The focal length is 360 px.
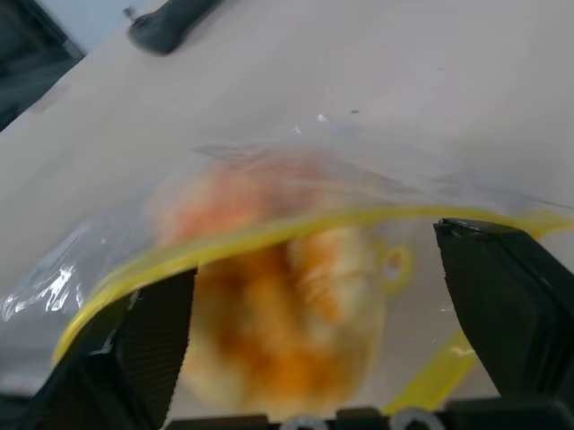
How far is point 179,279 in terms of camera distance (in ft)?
0.274

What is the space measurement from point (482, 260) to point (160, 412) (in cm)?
7.3

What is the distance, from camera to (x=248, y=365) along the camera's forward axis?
0.097m

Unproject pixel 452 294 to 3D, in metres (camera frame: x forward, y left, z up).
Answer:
(0.090, -0.043, -0.021)

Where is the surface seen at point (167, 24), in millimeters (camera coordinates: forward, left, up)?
(403, 134, 219)

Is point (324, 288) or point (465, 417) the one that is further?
point (324, 288)

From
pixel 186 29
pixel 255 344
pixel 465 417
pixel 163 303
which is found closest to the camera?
pixel 465 417

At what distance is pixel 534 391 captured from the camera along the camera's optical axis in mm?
63

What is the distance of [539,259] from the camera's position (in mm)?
66

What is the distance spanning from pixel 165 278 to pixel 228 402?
1.68 inches

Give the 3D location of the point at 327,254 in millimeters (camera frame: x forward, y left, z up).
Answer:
(107, -13, -12)

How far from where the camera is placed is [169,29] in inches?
15.88

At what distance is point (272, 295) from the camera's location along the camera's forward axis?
103mm

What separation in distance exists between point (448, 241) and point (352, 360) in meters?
0.043

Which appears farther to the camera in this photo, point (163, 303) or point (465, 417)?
point (163, 303)

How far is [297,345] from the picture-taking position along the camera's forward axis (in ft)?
0.326

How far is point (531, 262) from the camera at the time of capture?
6.5 centimetres

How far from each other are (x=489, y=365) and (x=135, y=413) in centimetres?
7.2

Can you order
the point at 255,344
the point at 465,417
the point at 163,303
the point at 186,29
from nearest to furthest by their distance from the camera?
the point at 465,417
the point at 163,303
the point at 255,344
the point at 186,29

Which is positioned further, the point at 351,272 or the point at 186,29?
the point at 186,29

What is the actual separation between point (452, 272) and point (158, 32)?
0.428m

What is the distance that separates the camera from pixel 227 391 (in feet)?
0.313
